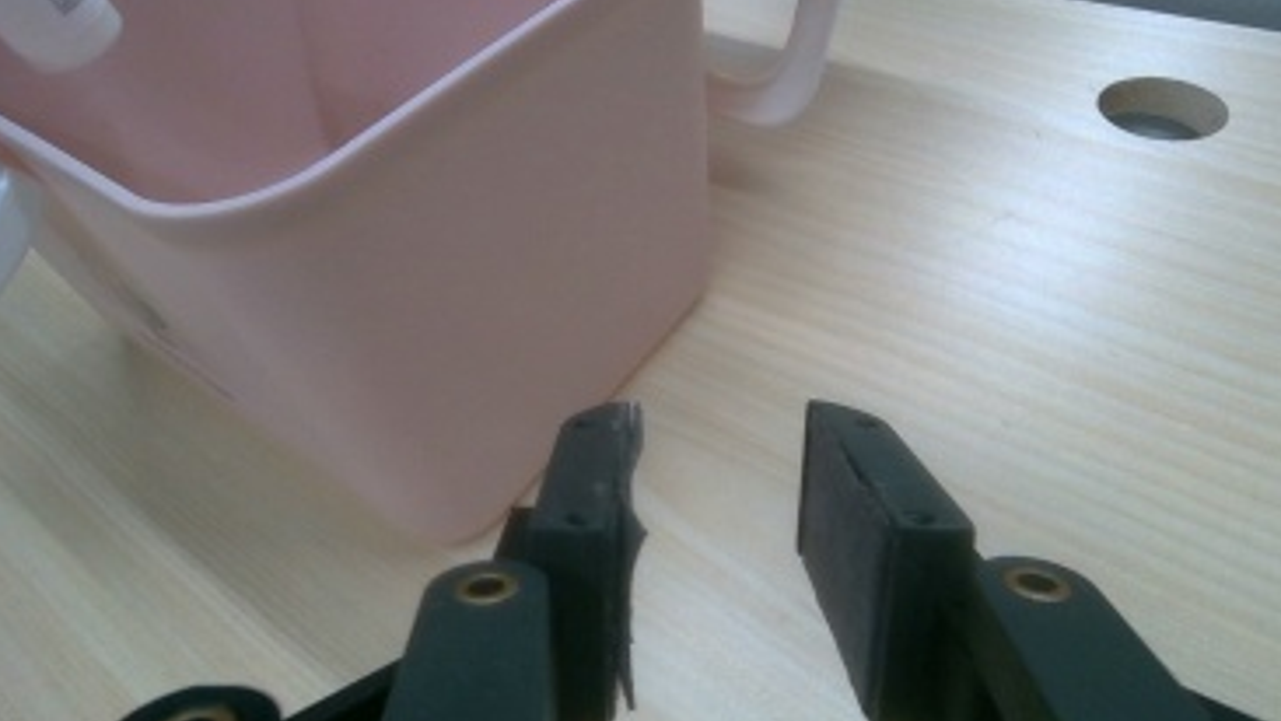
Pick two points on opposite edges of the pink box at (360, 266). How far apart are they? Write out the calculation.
Real size ≈ 20.6 cm
Edges: (57, 266), (705, 266)
Size in pixels = 705 - 57 = 648 px
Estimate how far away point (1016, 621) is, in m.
0.063
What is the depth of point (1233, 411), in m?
0.230
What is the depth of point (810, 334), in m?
0.267
